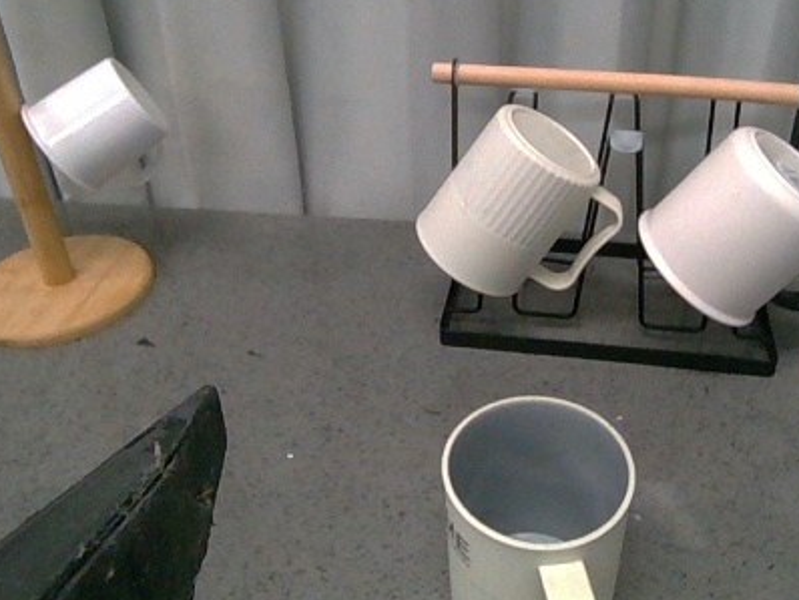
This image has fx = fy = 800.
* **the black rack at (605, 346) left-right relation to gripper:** right
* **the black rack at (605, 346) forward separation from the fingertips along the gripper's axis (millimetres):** 343
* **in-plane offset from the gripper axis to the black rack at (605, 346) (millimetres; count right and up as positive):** 79, -262
